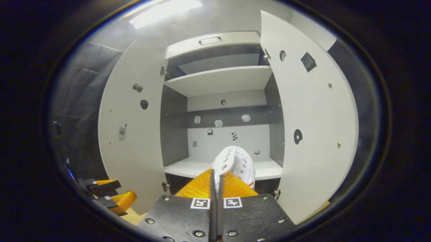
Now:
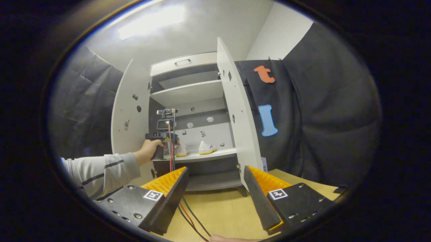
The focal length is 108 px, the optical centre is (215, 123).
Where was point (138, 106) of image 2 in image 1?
[142, 100]
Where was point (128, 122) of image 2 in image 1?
[125, 128]
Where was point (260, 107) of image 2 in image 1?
hidden
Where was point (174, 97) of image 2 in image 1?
[198, 86]
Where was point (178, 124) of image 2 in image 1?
[203, 120]
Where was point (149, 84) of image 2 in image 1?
[163, 69]
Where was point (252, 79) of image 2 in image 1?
hidden
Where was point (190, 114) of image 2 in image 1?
[219, 108]
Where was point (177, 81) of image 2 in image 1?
[203, 65]
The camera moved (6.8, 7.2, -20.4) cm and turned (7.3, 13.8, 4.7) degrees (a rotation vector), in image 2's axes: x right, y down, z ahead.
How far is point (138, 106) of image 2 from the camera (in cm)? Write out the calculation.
In image 1: (142, 100)
Lens distortion: too large to triangulate
Depth by eye ≈ 46.1 cm
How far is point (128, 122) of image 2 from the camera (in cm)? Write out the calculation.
In image 1: (125, 128)
Lens distortion: too large to triangulate
Depth by eye ≈ 37.7 cm
